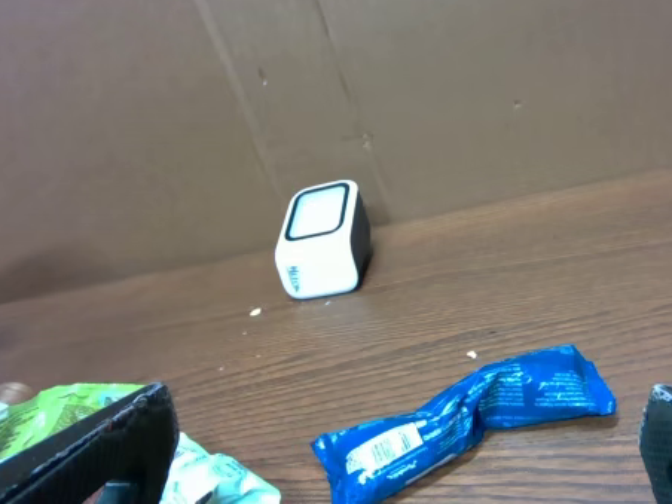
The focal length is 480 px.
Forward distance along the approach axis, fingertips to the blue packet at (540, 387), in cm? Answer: 16.1 cm.
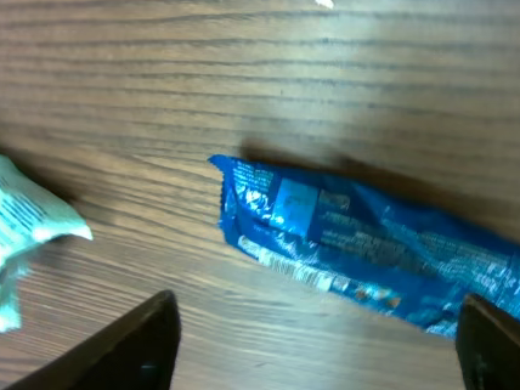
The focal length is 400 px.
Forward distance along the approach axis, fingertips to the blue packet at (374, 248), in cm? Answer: 6.8 cm.
